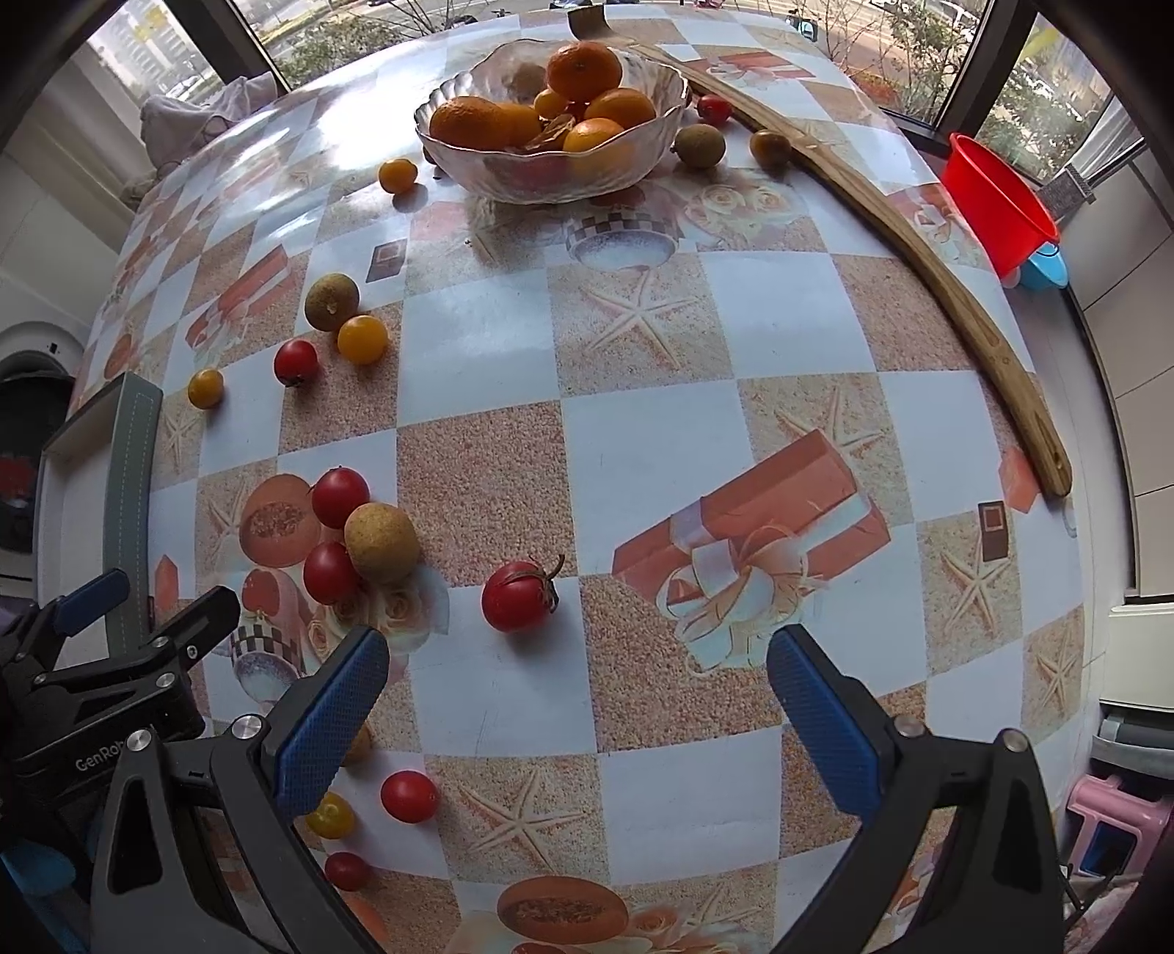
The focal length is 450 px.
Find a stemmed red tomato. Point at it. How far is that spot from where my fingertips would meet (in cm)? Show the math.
Where the fingertips would meet: at (579, 625), depth ≈ 12.9 cm
Stemmed red tomato: at (516, 596), depth ≈ 13.2 cm
Forward = object depth − fingertip depth = 13.2 − 12.9 = 0.3 cm
Right of the fingertips ≈ -1.9 cm
Down from the fingertips ≈ -0.8 cm
Distance = √(forward² + right² + down²) = √(0.3² + (-1.9)² + (-0.8)²) = 2.1 cm
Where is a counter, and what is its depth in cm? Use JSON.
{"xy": [646, 455], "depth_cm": 15.7}
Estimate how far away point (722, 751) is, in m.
0.135
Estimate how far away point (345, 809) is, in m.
0.137
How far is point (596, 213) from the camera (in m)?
0.179
